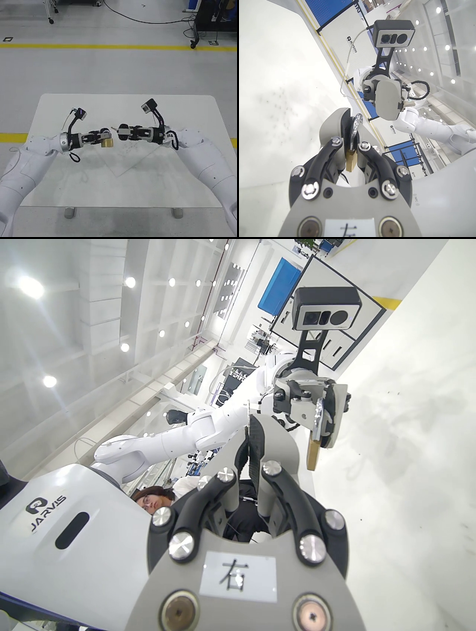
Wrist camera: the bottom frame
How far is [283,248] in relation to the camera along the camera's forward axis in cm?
474.0

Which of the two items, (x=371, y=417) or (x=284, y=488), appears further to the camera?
(x=371, y=417)

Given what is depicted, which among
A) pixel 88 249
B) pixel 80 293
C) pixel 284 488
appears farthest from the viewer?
pixel 80 293

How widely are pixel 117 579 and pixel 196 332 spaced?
6.791 m

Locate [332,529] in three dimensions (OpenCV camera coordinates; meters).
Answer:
(0.035, 0.039, 0.065)

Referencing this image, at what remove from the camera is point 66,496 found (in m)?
0.324

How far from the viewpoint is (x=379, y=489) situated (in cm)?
25.4

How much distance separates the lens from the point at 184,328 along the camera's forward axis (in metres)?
5.368

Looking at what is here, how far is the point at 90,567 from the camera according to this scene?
0.286 meters

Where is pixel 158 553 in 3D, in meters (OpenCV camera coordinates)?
(-0.028, 0.045, 0.060)

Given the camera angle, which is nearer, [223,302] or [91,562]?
[91,562]

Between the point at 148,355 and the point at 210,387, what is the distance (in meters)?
1.959

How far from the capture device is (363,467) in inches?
11.91

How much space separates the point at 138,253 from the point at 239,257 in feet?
11.057

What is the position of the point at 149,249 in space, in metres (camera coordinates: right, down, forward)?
(-1.694, -3.364, 3.117)

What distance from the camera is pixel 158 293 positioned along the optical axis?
12.728 ft

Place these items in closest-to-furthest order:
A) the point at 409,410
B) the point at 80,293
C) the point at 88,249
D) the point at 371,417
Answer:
the point at 409,410 < the point at 371,417 < the point at 88,249 < the point at 80,293

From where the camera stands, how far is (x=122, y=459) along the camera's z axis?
513 mm

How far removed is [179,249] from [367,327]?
4.421m

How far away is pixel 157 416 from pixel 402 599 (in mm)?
5502

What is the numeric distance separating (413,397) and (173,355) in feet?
20.055

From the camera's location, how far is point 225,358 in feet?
19.285

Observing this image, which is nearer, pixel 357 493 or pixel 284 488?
pixel 284 488
